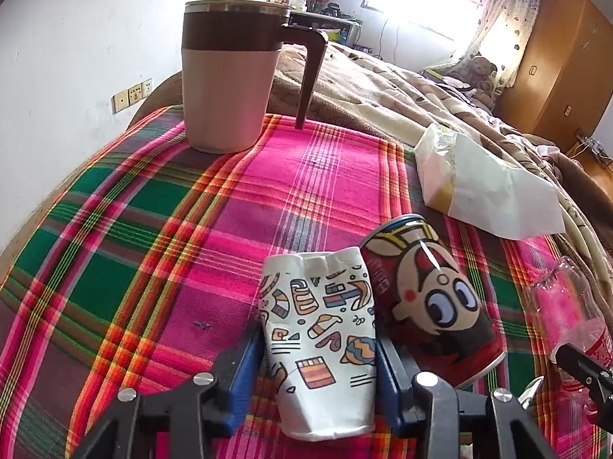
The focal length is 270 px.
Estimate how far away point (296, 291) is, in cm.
11.4
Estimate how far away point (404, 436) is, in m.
0.06
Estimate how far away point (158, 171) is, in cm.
17.7
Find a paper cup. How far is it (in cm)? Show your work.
Position in the image: (316, 297)
Endpoints: (266, 351), (374, 339)
Size in the image = √((374 - 266)² + (351 - 339)²) = 109 px
Physical size ≈ 4.3 cm
Depth = focal length · physical size / size in the image = 270 · 4.3 / 109 = 10.7 cm
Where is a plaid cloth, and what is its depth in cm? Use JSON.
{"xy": [137, 278], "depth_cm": 12.5}
